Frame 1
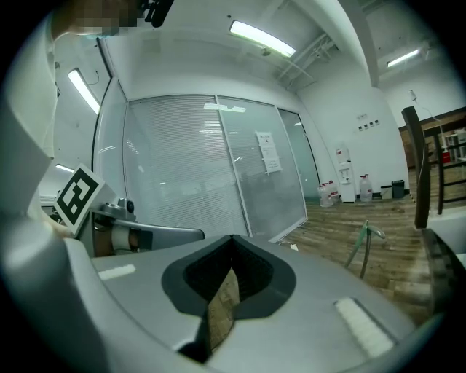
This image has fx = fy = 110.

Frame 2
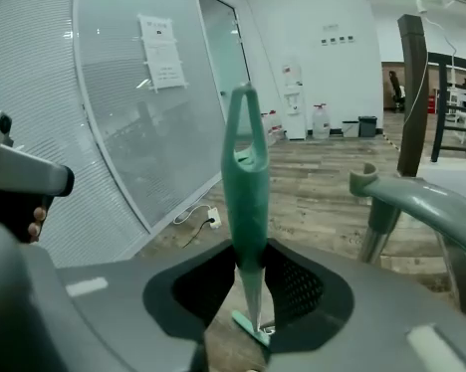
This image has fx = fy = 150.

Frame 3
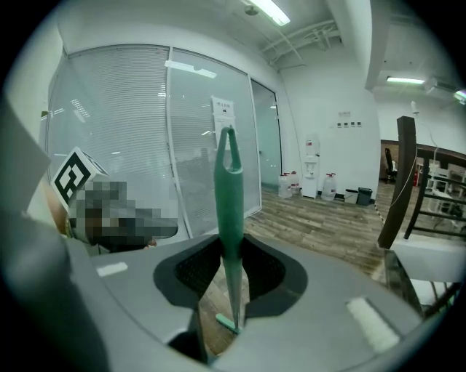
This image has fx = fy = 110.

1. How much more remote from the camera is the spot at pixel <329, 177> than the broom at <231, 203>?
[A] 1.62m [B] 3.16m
[A] 1.62m
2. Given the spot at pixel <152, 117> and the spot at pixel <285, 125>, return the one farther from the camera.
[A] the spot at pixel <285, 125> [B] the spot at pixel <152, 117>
[A] the spot at pixel <285, 125>
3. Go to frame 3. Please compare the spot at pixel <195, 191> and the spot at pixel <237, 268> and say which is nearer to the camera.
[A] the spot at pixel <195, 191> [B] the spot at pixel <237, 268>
[B] the spot at pixel <237, 268>
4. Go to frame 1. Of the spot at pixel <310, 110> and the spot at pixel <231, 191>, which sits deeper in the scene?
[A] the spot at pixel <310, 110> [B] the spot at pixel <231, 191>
[A] the spot at pixel <310, 110>
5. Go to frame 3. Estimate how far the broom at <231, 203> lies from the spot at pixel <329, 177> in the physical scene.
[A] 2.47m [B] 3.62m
[A] 2.47m
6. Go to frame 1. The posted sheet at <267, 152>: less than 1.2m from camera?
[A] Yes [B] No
[B] No
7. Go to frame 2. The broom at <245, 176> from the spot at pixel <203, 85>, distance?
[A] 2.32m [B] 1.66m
[B] 1.66m
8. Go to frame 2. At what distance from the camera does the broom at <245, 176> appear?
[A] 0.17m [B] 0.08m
[B] 0.08m
